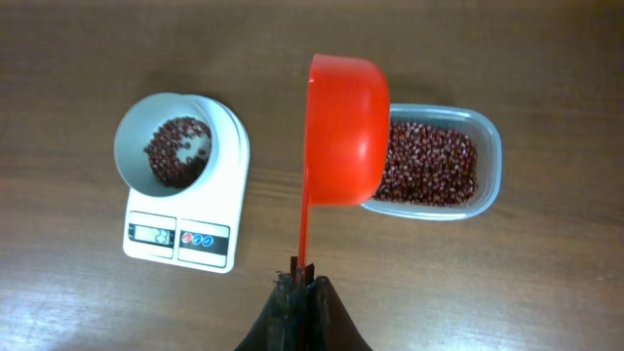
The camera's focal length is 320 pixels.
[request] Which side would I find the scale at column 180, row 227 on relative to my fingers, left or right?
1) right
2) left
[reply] 2) left
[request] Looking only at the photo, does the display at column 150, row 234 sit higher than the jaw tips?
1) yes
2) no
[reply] 1) yes
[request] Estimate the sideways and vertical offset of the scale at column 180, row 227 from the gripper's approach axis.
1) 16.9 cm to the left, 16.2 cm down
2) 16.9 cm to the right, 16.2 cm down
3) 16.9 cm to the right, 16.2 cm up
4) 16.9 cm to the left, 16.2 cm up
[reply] 1) 16.9 cm to the left, 16.2 cm down
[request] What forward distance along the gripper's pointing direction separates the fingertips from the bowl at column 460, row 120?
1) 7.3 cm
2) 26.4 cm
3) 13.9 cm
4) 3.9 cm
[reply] 2) 26.4 cm
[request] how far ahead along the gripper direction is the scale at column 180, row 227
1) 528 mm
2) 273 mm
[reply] 2) 273 mm
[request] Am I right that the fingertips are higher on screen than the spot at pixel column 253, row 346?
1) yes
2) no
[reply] 1) yes
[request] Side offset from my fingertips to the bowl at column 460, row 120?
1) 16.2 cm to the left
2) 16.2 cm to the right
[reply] 2) 16.2 cm to the right
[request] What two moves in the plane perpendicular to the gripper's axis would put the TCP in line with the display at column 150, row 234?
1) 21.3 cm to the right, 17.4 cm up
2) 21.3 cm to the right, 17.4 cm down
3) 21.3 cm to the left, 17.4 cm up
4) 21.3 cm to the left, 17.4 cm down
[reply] 4) 21.3 cm to the left, 17.4 cm down
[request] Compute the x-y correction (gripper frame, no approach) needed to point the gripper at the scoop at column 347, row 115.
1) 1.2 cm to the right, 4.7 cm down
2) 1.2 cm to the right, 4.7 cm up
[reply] 2) 1.2 cm to the right, 4.7 cm up
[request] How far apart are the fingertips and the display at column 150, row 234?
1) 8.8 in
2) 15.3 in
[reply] 2) 15.3 in
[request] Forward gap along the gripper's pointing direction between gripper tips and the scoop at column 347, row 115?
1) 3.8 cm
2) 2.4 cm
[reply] 2) 2.4 cm
